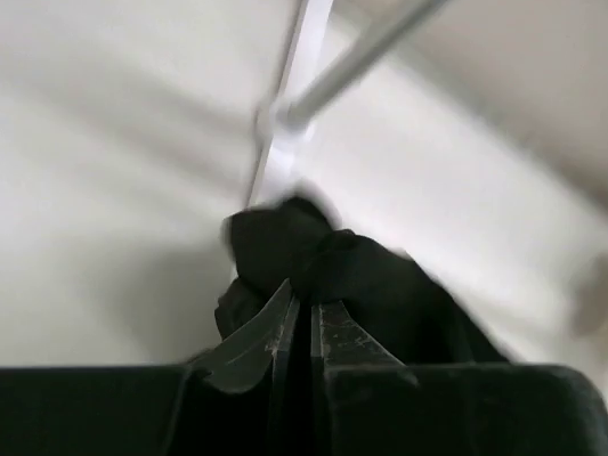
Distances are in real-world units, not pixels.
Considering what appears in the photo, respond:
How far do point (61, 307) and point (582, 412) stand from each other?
1.337ft

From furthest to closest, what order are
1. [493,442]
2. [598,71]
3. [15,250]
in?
[598,71] > [15,250] > [493,442]

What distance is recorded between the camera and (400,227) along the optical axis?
518 mm

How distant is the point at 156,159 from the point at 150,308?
13.6cm

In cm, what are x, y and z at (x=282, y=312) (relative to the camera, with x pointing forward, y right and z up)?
(11.0, -0.5, -2.1)

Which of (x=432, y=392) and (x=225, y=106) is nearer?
(x=432, y=392)

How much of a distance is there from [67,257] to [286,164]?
0.695ft

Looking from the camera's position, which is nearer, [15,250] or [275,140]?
[15,250]

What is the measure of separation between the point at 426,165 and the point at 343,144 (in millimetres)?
117

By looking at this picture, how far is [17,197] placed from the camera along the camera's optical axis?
0.37 m

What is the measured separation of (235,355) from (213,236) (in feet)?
1.15

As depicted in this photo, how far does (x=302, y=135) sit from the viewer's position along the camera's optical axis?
0.46m

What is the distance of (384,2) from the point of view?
54.1 cm

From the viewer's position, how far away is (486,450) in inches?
1.13

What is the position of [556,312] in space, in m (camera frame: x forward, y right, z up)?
(0.604, 0.355, -0.120)

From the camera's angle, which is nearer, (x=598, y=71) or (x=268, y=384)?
(x=268, y=384)

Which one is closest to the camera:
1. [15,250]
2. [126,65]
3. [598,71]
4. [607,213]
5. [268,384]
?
[268,384]

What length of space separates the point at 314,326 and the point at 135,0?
440mm

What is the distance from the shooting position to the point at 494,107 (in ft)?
2.04

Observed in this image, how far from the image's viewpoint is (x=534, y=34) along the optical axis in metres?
0.51

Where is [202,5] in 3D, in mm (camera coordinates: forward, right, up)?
(460, -102, 225)

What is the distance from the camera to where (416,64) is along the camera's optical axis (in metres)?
0.57

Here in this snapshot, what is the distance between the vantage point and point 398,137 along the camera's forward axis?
53.8 centimetres
